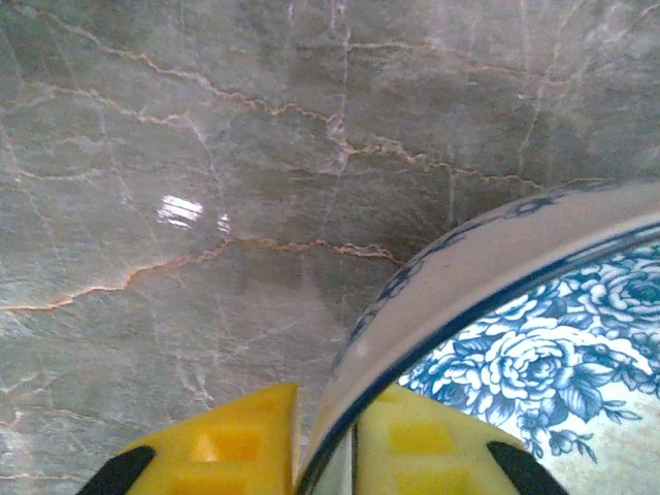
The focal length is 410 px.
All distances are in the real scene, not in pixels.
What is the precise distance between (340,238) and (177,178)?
0.042 meters

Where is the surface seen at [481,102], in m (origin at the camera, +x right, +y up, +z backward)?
(0.034, 0.032, -0.089)

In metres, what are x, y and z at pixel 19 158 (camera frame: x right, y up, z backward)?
(-0.069, 0.020, -0.091)

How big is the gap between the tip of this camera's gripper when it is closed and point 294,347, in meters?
0.029

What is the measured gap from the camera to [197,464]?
59mm

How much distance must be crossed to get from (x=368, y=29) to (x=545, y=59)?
0.038 metres

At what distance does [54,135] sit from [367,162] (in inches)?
2.77

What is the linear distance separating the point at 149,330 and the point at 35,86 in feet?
0.218

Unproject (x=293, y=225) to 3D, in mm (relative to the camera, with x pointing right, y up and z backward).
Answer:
(-8, 6, -101)

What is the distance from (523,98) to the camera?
89 mm

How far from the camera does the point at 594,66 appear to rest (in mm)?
86

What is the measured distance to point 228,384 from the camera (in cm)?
12.7

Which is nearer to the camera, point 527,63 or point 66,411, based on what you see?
point 527,63

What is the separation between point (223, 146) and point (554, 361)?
0.111 meters

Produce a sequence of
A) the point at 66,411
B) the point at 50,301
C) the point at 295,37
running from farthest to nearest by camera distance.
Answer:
the point at 66,411 > the point at 50,301 > the point at 295,37

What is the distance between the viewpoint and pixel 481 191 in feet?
0.325

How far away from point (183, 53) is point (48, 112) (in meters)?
0.033

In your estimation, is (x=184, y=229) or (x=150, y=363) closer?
(x=184, y=229)

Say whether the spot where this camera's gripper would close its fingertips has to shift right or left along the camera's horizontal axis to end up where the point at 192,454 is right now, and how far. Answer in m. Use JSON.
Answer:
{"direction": "left", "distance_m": 0.022}

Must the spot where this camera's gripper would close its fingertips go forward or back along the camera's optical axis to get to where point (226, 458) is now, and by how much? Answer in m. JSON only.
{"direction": "back", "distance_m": 0.021}

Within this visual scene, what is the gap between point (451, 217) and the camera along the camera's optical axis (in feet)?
0.335

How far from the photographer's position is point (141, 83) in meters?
0.085

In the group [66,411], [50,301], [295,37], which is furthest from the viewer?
[66,411]

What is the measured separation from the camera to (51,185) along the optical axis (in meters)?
0.094

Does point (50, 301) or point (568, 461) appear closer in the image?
point (50, 301)

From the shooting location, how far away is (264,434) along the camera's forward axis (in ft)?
0.221

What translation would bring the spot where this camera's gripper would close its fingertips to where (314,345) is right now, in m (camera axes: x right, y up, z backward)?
(-0.004, 0.006, -0.027)
